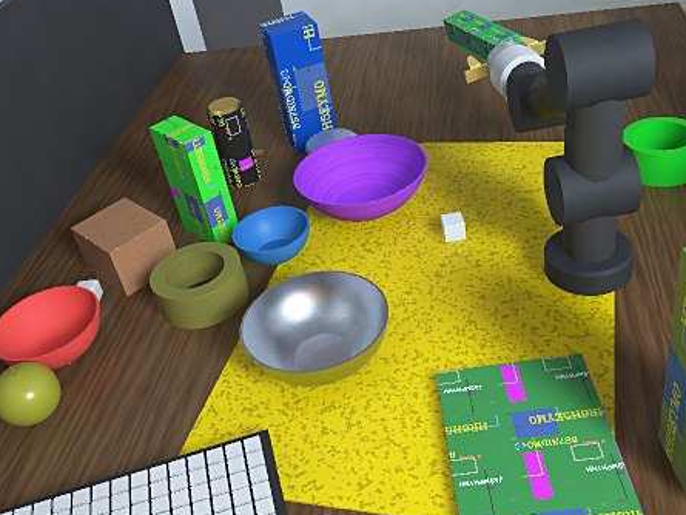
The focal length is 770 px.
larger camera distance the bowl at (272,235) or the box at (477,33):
box
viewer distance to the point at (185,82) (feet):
5.2
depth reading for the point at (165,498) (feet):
2.4
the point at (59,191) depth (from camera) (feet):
4.0
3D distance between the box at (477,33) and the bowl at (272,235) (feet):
1.6
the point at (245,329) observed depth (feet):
2.8
